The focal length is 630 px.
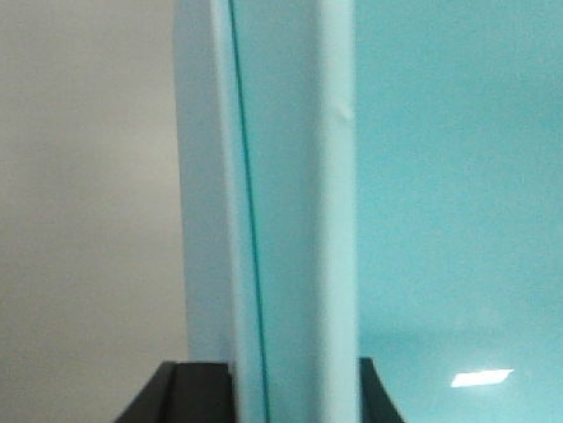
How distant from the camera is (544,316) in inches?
8.54

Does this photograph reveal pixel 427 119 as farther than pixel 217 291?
Yes

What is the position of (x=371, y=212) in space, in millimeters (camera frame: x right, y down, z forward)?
(29, 0, 207)

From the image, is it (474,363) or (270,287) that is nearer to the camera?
(270,287)

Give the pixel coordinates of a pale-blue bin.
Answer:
(499, 193)

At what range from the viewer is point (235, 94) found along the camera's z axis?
10.9 centimetres

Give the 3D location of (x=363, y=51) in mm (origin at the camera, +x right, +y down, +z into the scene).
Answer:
(25, -49, 193)

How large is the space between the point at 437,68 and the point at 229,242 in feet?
0.38

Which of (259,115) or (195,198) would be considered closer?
(259,115)

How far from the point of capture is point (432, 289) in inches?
8.29

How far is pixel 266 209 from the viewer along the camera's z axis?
3.84 inches

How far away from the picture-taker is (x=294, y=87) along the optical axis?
0.08 metres

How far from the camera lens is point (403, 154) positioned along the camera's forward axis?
20.6 centimetres

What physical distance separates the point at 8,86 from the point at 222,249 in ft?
6.13

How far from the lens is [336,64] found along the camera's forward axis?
0.243 ft

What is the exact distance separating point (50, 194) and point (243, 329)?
139.1 centimetres

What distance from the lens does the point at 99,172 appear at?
1.42m
